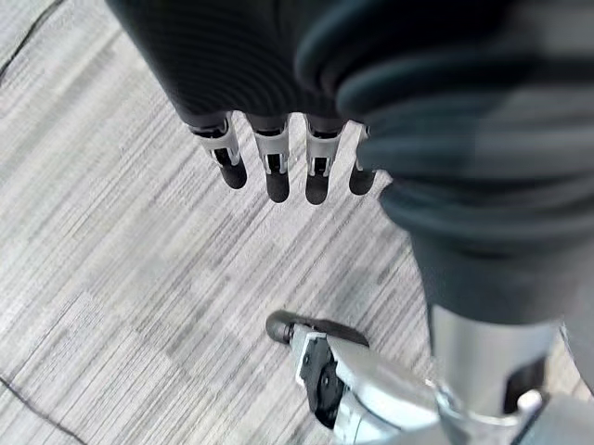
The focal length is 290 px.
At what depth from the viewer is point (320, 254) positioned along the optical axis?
19.97 inches

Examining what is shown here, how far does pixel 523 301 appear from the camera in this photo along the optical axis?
62 mm

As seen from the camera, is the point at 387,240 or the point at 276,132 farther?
the point at 387,240

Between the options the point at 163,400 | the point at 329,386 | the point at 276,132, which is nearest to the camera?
the point at 276,132

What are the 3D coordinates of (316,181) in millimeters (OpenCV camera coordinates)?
(7, -37, 186)

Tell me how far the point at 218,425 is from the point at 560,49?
22.93 inches

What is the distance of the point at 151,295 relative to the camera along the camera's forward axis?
51.2cm

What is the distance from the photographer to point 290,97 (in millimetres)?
74

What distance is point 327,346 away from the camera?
1.126 ft

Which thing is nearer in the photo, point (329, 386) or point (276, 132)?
point (276, 132)

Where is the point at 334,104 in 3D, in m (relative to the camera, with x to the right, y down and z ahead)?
(0.008, -0.035, 0.075)

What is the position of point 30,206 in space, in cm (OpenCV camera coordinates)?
(-51.0, -5.9, 53.5)

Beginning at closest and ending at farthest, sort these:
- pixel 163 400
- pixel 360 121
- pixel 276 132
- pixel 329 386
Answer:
pixel 360 121, pixel 276 132, pixel 329 386, pixel 163 400

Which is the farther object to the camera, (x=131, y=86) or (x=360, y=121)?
(x=131, y=86)

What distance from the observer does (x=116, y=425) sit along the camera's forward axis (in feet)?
1.589

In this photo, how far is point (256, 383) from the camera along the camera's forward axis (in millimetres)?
486

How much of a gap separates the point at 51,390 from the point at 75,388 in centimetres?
4.5

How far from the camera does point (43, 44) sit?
0.573m

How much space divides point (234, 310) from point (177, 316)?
9.9 cm

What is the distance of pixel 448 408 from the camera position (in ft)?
0.449

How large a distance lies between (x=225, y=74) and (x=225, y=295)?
480mm

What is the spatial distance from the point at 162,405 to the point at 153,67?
0.565 m

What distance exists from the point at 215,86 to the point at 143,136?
22.47 inches
